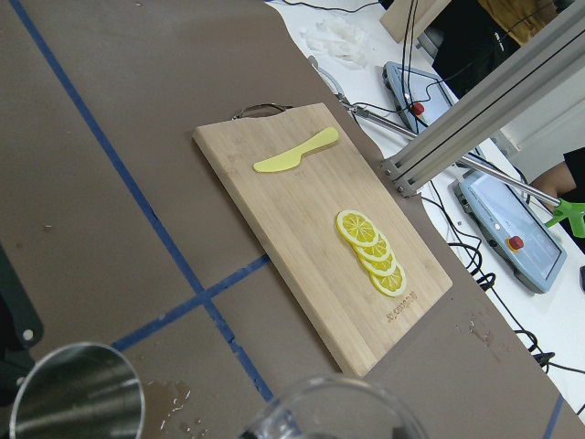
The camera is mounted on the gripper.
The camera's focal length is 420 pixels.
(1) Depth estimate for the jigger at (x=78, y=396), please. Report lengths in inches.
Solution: 7.0 inches
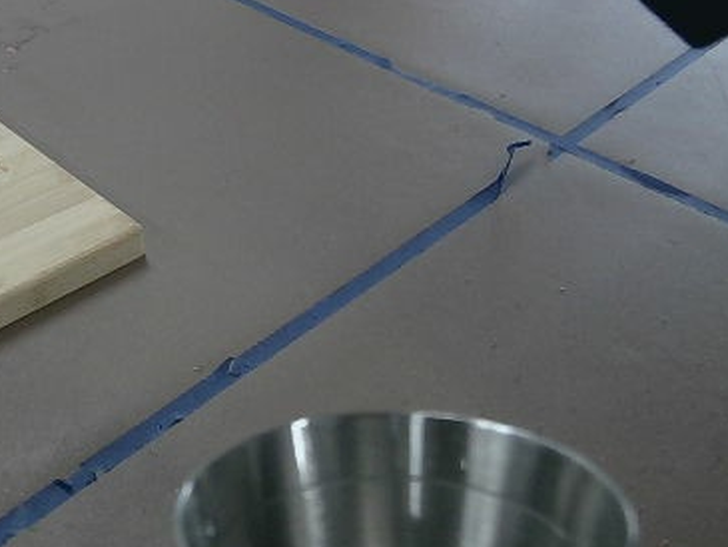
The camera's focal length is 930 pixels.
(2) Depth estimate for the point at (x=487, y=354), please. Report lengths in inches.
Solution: 16.0 inches
